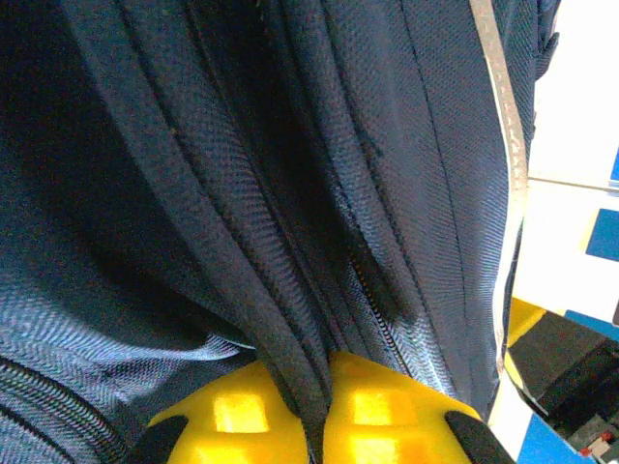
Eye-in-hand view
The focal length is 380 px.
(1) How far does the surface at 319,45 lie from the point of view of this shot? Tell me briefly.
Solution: Roughly 61 mm from the viewpoint.
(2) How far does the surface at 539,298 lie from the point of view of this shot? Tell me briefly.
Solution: Roughly 728 mm from the viewpoint.
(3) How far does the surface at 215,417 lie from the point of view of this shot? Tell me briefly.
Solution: Roughly 64 mm from the viewpoint.
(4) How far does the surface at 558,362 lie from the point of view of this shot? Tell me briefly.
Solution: Roughly 235 mm from the viewpoint.
